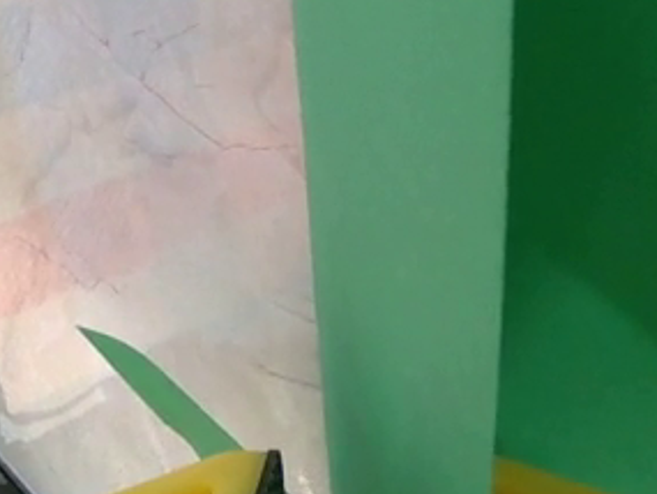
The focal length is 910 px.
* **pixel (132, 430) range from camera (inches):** 11.1
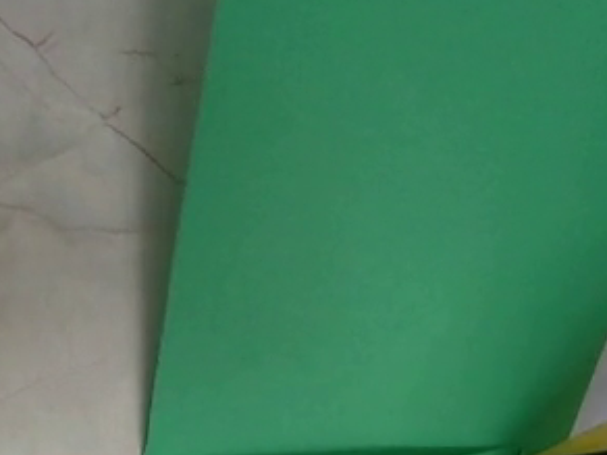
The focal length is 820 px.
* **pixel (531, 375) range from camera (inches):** 6.7
